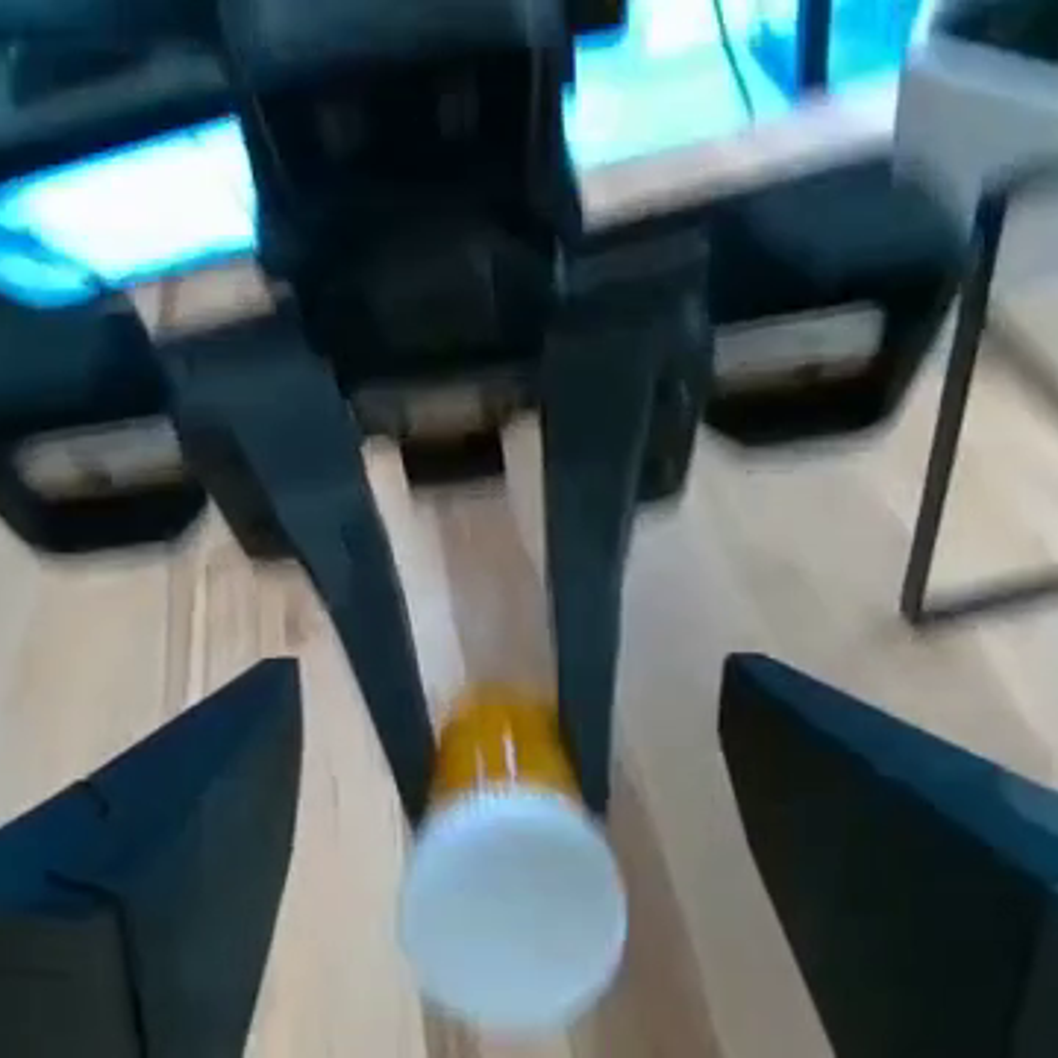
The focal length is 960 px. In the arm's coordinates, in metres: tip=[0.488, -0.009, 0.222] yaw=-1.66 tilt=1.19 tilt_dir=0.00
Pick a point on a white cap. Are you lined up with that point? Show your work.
White cap: at (512, 915)
Where the gripper would land if lowered straight down: (539, 736)
Error right in the picture ~ -0.005 m
Error up in the picture ~ -0.020 m
Picture right, in the arm's axes = (cos(yaw), sin(yaw)) = (cos(-1.66), sin(-1.66)) = (-0.089, -0.996)
Picture up, in the arm's axes = (-sin(yaw), cos(yaw)) = (0.996, -0.089)
Move = error right * picture right + error up * picture up = -0.005 * (-0.089, -0.996) + (-0.020) * (0.996, -0.089) = (-0.019, 0.007) m
Target = tip + move = (0.488, -0.009) + (-0.019, 0.007) = (0.469, -0.002) m
Length of the move = sqrt((-0.019)**2 + 0.007**2) = 0.02025 m
Lined up (within 0.02 m)? 0.02025 >= 0.02, so no
